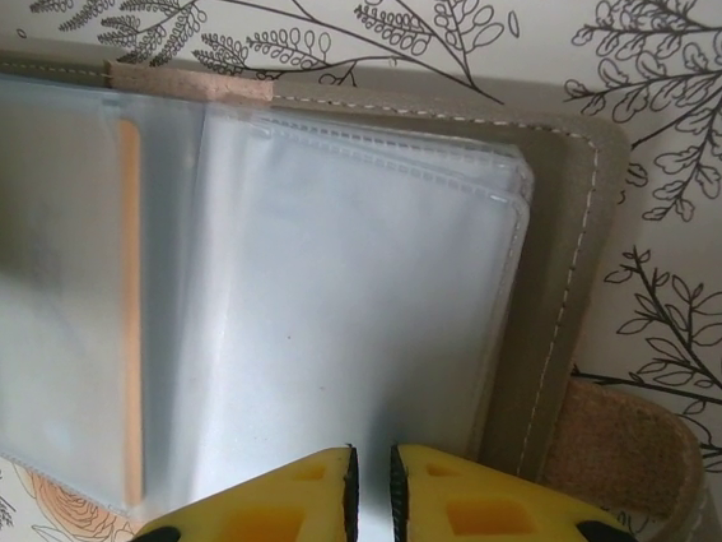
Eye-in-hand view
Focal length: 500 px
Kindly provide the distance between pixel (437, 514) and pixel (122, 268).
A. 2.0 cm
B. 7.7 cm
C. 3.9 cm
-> B
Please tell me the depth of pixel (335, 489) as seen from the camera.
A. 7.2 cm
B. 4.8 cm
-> A
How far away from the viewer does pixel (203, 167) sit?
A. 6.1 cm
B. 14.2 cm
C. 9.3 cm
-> C
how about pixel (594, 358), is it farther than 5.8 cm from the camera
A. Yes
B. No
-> A
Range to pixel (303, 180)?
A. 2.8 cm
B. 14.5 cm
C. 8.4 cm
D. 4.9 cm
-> C
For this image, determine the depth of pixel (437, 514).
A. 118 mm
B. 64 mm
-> B
